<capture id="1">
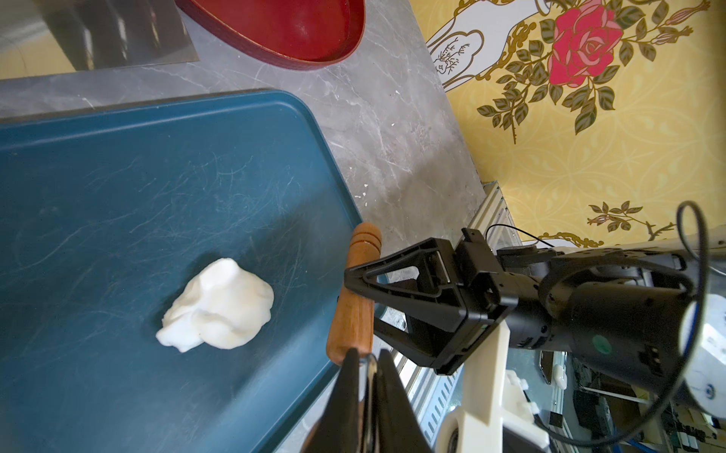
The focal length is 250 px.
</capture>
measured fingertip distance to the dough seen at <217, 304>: 14.8cm
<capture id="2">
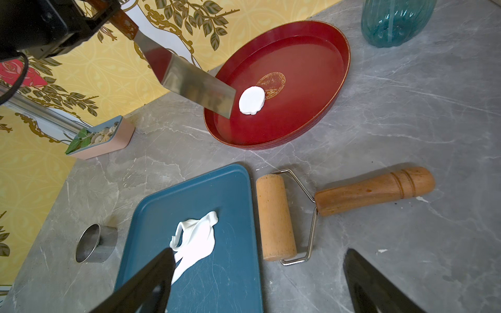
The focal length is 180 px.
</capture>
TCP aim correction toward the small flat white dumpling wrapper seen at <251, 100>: left: 1.1cm / up: 2.3cm
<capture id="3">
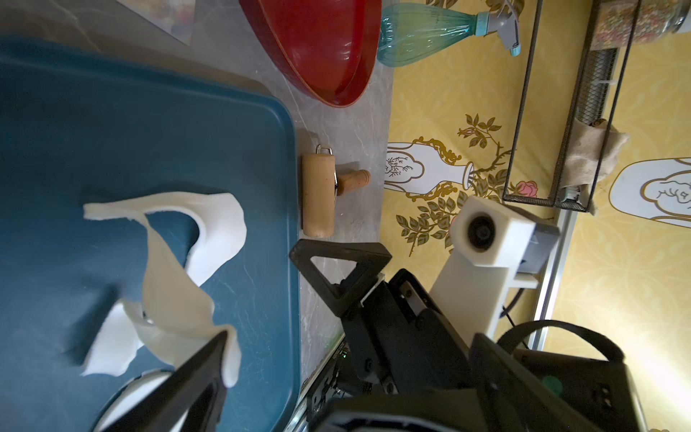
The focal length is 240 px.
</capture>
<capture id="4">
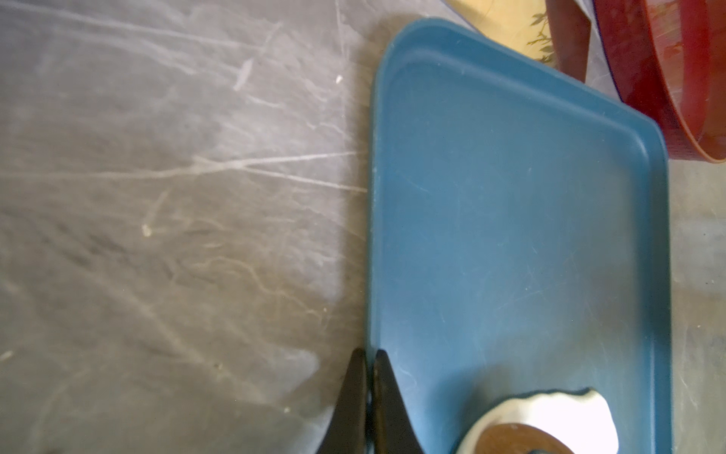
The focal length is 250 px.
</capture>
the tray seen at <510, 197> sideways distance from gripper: right: 7.8cm
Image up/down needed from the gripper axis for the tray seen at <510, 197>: up
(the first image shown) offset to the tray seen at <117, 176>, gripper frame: left: 17.9cm / up: 3.1cm / forward: 11.4cm
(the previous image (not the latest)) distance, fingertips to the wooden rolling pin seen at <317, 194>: 20.4cm
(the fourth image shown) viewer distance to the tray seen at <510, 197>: 13.6cm
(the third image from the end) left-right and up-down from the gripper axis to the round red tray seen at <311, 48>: right: 11.2cm / up: 11.3cm
